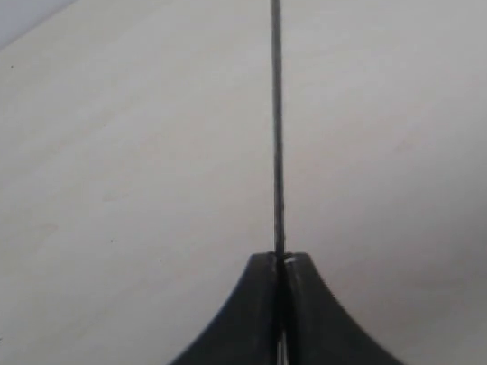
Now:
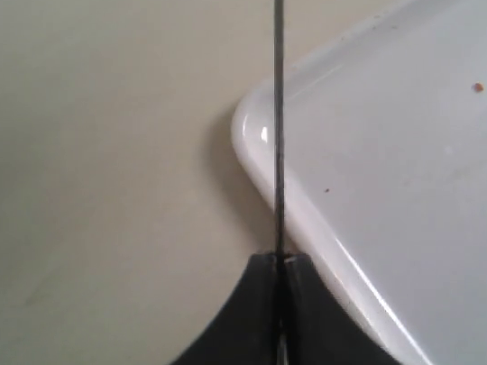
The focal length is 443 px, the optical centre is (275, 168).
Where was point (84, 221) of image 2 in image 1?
[444, 89]
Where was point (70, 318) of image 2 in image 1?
[444, 167]
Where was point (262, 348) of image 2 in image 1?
on the gripper
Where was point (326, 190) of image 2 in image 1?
out of view
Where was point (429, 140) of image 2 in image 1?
out of view
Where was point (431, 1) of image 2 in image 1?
out of view
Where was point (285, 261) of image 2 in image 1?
on the gripper
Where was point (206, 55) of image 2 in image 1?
out of view
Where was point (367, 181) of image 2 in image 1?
out of view
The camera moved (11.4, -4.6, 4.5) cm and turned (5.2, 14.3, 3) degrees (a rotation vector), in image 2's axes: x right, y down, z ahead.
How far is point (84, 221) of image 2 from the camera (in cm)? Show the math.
Same point in image 1: (444, 89)
Lens distortion: small
Without the rotation = (444, 89) rotated by (-5.2, -14.3, -3) degrees = (322, 128)
Parallax in x = 322 - 84 = 238 px
Pixels from centre = 322 - 275 = 47 px
Depth = (focal length * move right - pixels from centre * move ahead) / parallax = (443 * 11.4 - 47 * 4.5) / 238 = (5050.2 - 211.5) / 238 = 4838.7 / 238 = 20.3 cm
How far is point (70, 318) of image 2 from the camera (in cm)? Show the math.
Same point in image 1: (444, 167)
Lens distortion: small
Without the rotation = (444, 167) rotated by (-5.2, -14.3, -3) degrees = (327, 201)
Parallax in x = 327 - 70 = 257 px
Pixels from centre = 327 - 275 = 52 px
Depth = (focal length * move right - pixels from centre * move ahead) / parallax = (443 * 11.4 - 52 * 4.5) / 257 = (5050.2 - 234) / 257 = 4816.2 / 257 = 18.7 cm
